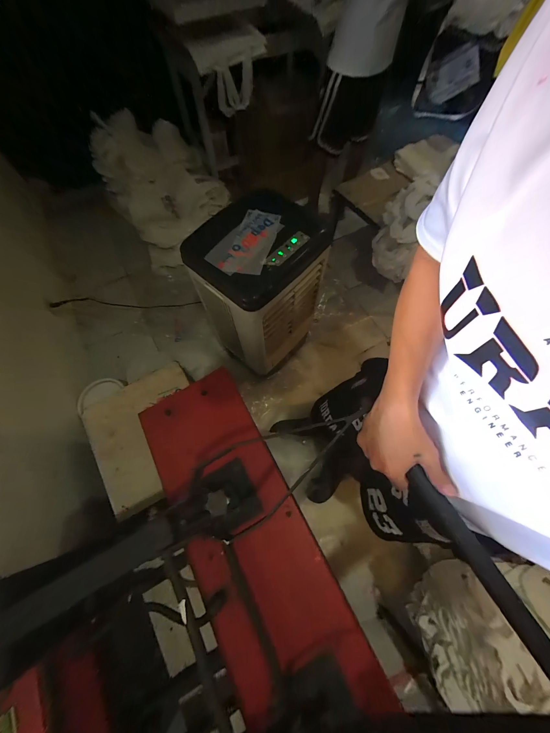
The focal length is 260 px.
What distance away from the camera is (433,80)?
5.680 ft

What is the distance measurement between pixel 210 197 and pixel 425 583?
2173mm

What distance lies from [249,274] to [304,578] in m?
0.729

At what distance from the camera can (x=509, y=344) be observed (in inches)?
8.24

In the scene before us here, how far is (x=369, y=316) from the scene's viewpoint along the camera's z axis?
1474mm

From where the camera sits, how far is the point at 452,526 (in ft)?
1.480

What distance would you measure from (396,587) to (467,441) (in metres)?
1.052

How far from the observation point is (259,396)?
3.954 ft

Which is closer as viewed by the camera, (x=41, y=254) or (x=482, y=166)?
(x=482, y=166)

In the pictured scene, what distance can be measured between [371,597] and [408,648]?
0.525 feet

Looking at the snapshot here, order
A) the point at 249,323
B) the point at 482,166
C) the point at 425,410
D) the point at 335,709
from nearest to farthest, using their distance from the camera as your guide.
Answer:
the point at 482,166 → the point at 425,410 → the point at 335,709 → the point at 249,323

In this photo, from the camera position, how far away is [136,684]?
2.020ft

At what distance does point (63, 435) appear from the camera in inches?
39.52

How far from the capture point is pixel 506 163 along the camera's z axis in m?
0.184

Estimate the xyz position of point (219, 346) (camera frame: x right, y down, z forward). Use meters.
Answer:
(-0.313, -0.113, 1.445)

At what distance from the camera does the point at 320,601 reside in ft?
1.727

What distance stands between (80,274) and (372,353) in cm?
181.1

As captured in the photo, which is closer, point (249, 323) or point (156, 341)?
point (249, 323)

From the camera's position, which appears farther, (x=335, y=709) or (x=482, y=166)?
(x=335, y=709)

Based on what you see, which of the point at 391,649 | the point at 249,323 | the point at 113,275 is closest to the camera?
the point at 249,323

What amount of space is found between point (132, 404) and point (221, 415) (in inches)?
17.01

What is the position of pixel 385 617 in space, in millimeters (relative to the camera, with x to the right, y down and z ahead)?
(423, 959, 973)

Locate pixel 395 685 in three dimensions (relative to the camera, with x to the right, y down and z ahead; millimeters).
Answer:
(416, 1108, 886)
